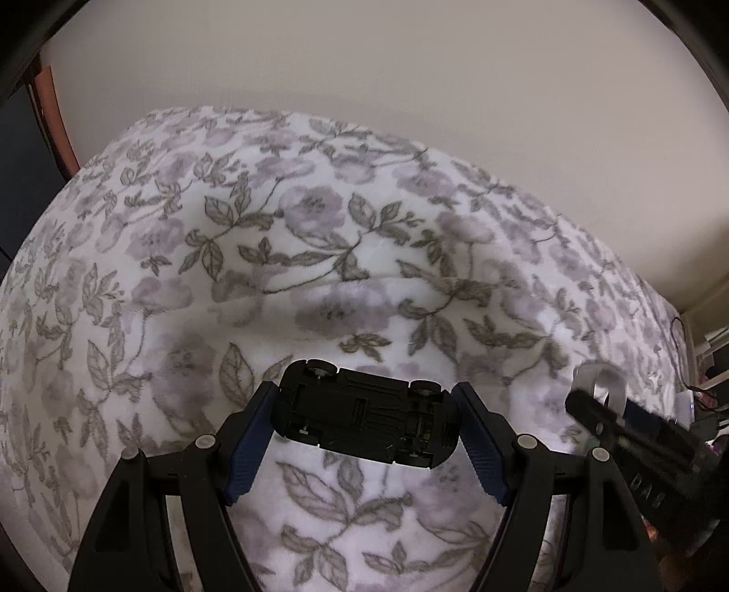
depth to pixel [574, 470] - 58 mm
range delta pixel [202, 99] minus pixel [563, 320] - 106 mm
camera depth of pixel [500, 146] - 306 mm
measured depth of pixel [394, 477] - 167 mm
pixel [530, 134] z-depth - 274 mm
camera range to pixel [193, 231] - 230 mm
